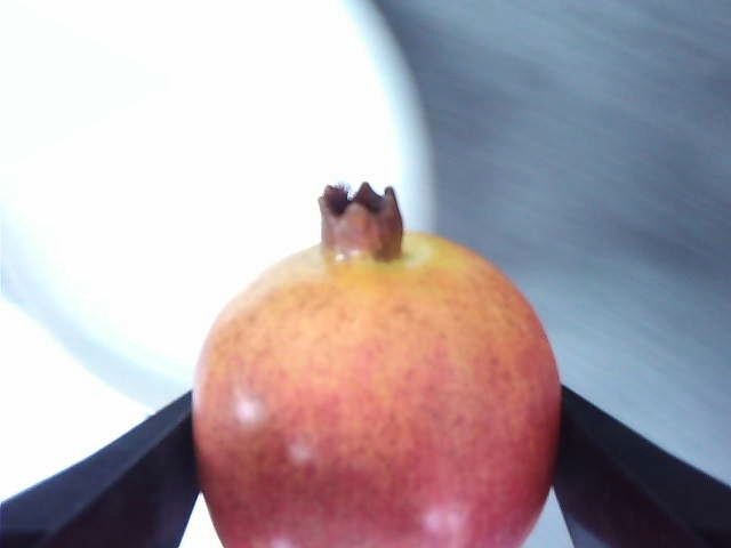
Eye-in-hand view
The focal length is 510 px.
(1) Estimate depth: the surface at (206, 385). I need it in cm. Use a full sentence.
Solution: From the viewpoint of this photo, the surface at (206, 385) is 8.8 centimetres away.
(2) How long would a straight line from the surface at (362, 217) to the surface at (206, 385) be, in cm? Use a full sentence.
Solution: Measured point to point, the surface at (362, 217) and the surface at (206, 385) are 3.9 centimetres apart.
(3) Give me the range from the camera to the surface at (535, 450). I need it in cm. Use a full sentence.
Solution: The depth of the surface at (535, 450) is 8.6 centimetres.
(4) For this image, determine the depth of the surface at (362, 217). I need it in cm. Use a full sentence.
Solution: The camera sees the surface at (362, 217) at a depth of 9.0 centimetres.
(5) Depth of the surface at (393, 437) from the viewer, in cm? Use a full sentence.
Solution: The surface at (393, 437) has a depth from the camera of 7.4 centimetres.
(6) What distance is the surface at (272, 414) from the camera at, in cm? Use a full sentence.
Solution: The camera sees the surface at (272, 414) at a depth of 7.8 centimetres.
